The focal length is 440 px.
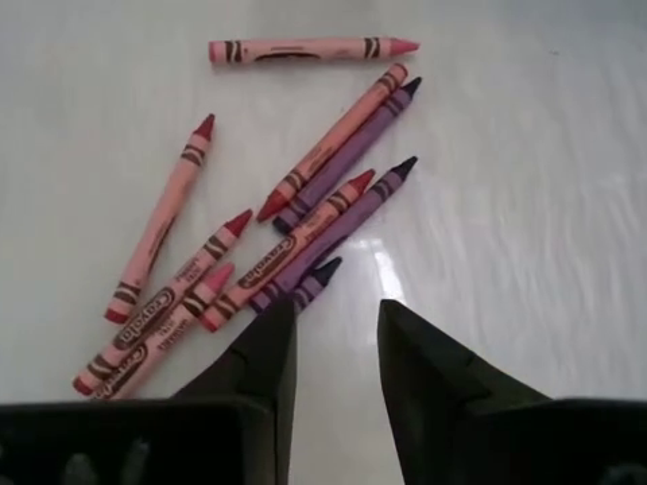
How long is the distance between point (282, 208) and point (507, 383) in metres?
0.124

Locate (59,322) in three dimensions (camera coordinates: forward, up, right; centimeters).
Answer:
(15.9, -3.1, -10.1)

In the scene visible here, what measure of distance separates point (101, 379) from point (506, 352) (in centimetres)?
15.2

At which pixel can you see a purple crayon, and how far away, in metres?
(297, 286), 0.171 metres

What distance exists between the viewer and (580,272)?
0.178 meters

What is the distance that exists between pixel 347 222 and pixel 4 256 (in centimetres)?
13.6

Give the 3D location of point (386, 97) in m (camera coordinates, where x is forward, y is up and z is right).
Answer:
(0.190, 0.062, 0.027)

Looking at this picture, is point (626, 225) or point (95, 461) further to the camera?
point (626, 225)

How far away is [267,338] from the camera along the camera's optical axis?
79mm

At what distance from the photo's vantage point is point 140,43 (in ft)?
0.625

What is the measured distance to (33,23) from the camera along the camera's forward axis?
0.188m

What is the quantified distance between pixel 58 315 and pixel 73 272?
17mm

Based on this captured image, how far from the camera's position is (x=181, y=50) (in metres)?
0.191

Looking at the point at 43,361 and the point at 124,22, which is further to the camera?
the point at 124,22

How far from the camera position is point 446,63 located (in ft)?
0.654

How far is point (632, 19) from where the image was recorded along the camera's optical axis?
21.7cm

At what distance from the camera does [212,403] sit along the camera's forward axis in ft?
0.121

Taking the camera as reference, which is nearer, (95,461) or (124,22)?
(95,461)
